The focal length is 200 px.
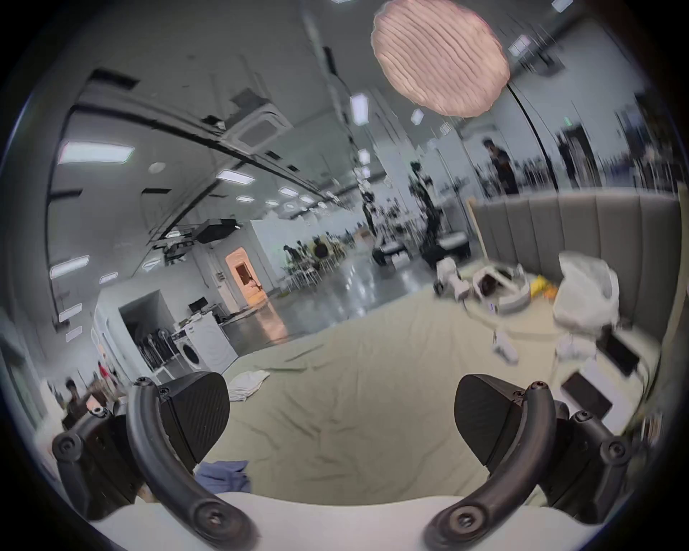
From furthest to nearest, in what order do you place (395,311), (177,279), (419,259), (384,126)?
(177,279) > (384,126) > (419,259) > (395,311)

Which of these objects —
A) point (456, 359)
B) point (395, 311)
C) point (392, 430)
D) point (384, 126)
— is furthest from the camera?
point (384, 126)

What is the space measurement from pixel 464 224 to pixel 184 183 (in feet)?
26.260

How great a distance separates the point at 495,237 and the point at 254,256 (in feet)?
25.070

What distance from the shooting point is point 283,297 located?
6.170 m

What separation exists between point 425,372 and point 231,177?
17.067 ft

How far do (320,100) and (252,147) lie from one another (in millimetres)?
3434

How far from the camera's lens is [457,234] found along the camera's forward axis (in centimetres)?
255.1

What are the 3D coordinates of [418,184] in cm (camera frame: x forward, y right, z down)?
(244.4, 98.6, -123.1)

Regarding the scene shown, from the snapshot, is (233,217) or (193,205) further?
(233,217)

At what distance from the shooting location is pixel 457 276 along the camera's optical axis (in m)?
0.901

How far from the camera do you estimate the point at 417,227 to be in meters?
4.224

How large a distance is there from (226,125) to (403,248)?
13.197 ft

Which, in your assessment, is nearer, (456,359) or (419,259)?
(456,359)

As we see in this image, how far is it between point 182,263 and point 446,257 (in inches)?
339.32

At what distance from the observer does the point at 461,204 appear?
3065 mm

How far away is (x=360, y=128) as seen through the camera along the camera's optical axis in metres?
5.907

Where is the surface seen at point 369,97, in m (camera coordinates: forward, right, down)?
(4.903, 0.816, -5.809)

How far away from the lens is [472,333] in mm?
602

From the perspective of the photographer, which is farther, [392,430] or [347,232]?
[347,232]

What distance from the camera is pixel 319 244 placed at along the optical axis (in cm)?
672.4

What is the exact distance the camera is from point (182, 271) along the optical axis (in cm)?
626.0

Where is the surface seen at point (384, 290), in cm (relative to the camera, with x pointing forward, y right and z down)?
(289.6, 58.0, 20.7)
